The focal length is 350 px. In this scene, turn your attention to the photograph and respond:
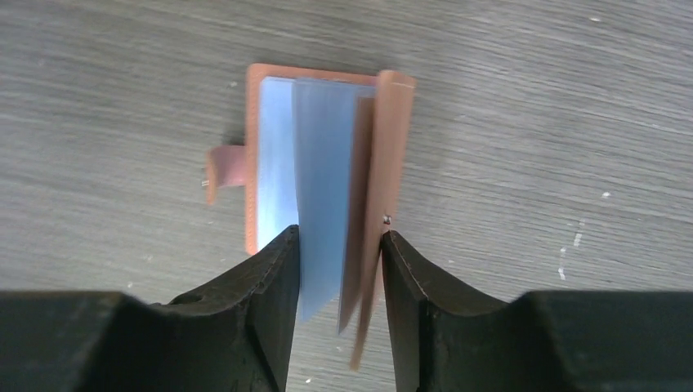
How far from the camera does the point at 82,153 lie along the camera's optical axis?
189 mm

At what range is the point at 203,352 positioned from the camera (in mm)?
53

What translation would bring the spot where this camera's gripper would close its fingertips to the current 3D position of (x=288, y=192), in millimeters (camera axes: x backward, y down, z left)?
(-37, -19, 29)

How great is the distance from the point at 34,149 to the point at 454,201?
9.05 inches

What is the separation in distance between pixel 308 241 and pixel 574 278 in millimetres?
167

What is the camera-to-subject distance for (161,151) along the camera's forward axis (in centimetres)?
18.9

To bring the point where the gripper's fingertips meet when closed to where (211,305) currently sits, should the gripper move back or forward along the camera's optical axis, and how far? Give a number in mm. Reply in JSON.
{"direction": "back", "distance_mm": 81}

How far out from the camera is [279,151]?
181 mm

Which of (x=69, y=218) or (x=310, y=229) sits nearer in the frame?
(x=310, y=229)

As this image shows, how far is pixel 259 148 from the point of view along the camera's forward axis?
0.183 meters

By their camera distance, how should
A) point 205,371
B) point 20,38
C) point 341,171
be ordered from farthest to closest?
point 20,38, point 341,171, point 205,371

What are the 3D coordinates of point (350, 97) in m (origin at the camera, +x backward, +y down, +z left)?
(-0.141, -0.040, -0.001)

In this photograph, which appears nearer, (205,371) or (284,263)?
(205,371)

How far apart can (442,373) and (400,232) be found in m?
0.140

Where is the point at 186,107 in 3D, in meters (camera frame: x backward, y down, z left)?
(-0.182, -0.047, 0.084)

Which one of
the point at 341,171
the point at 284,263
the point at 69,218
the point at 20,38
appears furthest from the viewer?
the point at 69,218

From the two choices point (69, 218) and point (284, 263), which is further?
point (69, 218)

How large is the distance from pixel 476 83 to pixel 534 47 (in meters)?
0.032

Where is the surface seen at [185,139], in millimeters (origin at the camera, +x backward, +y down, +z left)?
(-187, -31, 86)

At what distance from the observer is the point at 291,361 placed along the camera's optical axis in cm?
22.7

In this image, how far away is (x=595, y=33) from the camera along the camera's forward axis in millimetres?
170

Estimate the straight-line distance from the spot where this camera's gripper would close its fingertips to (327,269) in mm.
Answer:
15

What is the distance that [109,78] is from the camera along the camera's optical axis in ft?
0.584

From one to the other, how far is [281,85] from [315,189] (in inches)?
2.52

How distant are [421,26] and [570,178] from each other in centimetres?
11.4

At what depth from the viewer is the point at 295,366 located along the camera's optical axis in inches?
9.00

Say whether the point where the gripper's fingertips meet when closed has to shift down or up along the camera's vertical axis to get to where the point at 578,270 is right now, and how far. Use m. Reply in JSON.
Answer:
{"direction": "down", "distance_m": 0.027}
